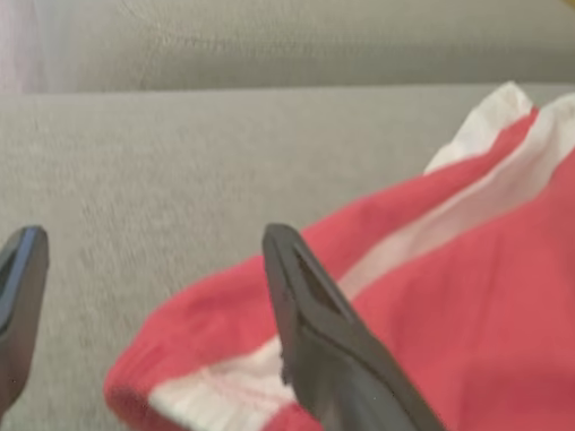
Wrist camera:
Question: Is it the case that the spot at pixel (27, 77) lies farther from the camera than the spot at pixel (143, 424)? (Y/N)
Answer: Y

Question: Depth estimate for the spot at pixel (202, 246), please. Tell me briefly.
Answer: Roughly 0.188 m from the viewpoint.

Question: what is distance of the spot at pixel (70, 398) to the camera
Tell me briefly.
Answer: 0.133 m or so.

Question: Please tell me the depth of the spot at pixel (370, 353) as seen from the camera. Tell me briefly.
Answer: About 0.081 m.

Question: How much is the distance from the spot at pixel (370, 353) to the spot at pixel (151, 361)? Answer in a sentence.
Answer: I'd say 0.052 m.

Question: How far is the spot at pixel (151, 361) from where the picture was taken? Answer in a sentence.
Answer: It's roughly 0.113 m from the lens.

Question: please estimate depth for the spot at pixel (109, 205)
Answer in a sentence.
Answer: It's 0.193 m away.

